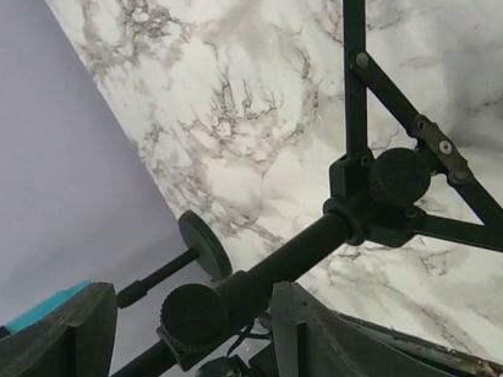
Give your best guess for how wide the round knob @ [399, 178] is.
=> Around 22 mm.
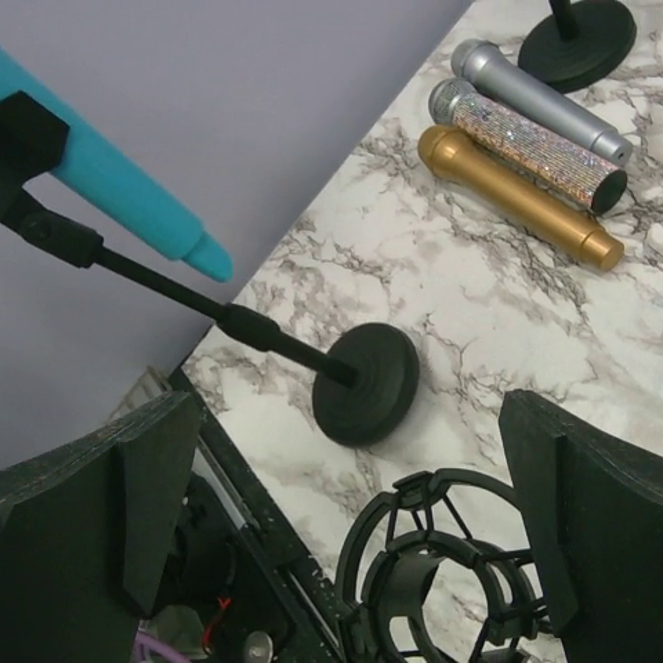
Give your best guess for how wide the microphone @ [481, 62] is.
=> Around 32 mm.
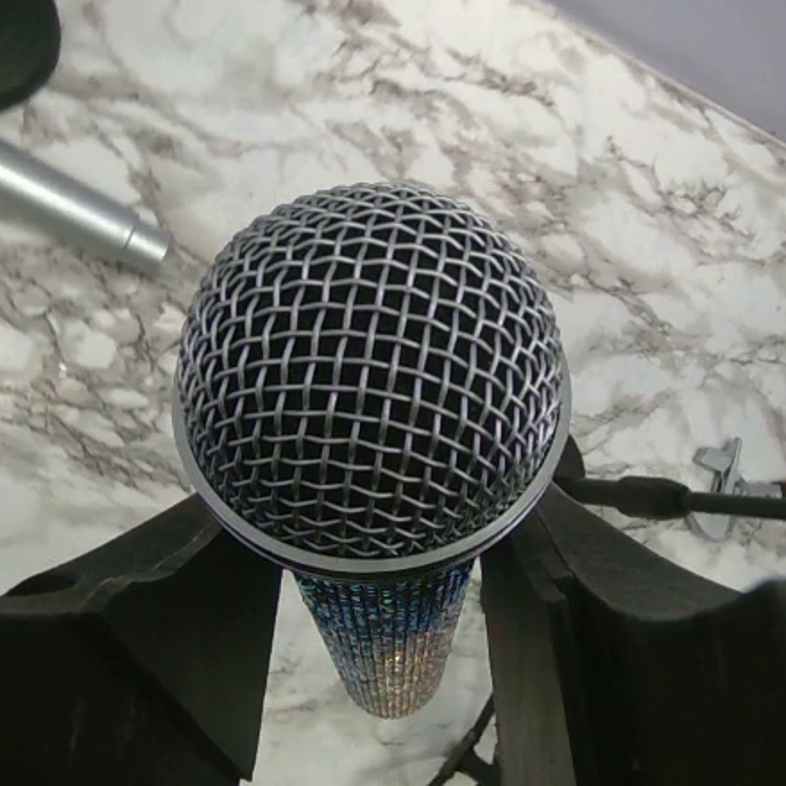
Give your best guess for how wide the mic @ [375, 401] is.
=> Around 51 mm.
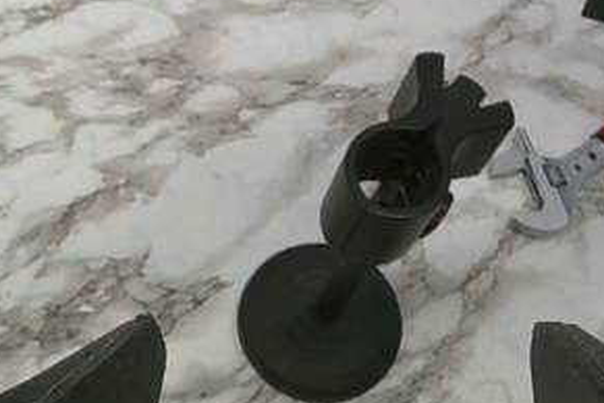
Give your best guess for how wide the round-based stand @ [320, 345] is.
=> Around 107 mm.
